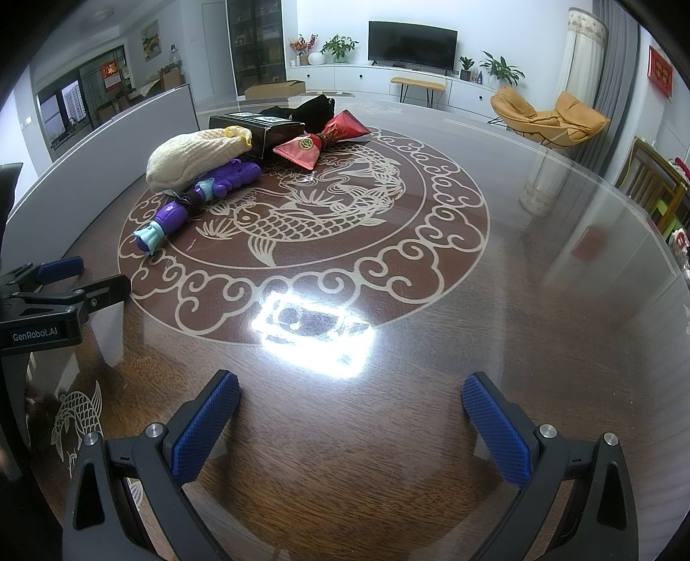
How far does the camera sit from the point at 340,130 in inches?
10.10

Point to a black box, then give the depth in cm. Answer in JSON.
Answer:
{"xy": [259, 130], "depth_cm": 21.4}

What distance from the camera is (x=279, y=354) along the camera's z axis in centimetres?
13.1

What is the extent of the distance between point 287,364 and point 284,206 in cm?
13.3

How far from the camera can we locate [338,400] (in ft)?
0.39

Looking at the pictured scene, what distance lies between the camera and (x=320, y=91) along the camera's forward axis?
2.25 metres

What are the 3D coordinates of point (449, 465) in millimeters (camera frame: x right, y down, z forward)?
(46, 77, 98)

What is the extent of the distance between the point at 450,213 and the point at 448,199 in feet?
0.07

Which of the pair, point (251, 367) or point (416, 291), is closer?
point (251, 367)

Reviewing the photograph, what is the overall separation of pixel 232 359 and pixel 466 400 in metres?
0.12

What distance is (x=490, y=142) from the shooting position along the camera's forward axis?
1.063 feet

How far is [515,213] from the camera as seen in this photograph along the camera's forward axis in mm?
208

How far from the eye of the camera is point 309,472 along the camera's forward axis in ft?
0.32

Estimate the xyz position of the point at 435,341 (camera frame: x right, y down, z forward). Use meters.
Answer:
(0.046, 0.023, 0.136)

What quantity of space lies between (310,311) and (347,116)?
0.26 meters

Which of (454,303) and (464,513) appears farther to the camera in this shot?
(454,303)

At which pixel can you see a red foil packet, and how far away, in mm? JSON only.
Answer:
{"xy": [321, 140], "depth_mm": 249}

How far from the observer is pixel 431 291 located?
0.15m

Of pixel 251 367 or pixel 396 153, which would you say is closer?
pixel 251 367
